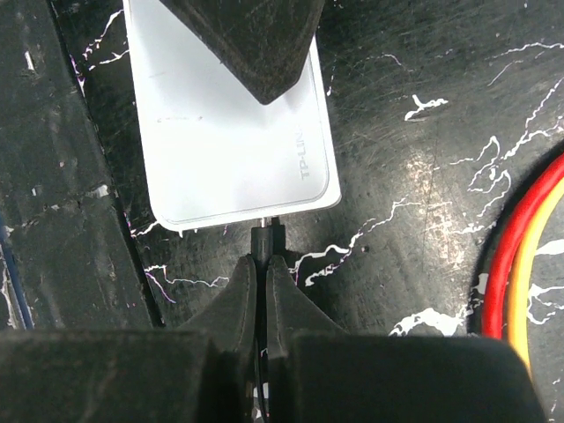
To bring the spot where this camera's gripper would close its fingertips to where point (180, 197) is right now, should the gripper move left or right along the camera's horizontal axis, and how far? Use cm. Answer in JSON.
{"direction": "left", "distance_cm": 2.3}

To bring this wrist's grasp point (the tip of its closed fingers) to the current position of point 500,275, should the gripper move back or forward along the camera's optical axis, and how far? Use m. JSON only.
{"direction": "back", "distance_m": 0.018}

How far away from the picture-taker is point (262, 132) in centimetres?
13.1

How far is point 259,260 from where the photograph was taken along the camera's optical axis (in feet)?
0.44

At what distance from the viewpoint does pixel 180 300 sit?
0.530 ft

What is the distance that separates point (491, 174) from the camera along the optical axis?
141mm

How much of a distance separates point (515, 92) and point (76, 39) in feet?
0.61

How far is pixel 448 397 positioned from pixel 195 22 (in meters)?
0.08

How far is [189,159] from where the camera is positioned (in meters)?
0.14

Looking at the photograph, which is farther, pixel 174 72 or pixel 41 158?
pixel 41 158

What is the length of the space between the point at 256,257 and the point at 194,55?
7.5 cm

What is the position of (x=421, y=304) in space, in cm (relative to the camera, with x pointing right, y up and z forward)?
(5.2, -3.5, 14.5)

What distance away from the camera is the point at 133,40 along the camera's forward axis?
0.14 meters

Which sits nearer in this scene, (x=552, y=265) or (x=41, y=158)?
(x=552, y=265)

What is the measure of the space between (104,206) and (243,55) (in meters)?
0.12

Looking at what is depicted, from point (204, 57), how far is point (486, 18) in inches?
4.10

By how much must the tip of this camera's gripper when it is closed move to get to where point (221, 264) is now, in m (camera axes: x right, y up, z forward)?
(-0.012, -0.003, 0.010)

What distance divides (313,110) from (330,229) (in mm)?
47

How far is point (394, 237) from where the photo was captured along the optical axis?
147 mm

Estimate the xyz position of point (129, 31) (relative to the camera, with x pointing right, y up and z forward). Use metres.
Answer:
(-0.058, 0.068, 0.142)

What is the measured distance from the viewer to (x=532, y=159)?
13.9cm

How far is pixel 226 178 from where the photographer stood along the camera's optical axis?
13.3cm

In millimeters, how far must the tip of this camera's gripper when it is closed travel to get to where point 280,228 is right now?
18

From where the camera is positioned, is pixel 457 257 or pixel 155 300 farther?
pixel 155 300

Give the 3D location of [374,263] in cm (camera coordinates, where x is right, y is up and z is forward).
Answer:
(3.5, -2.0, 14.8)
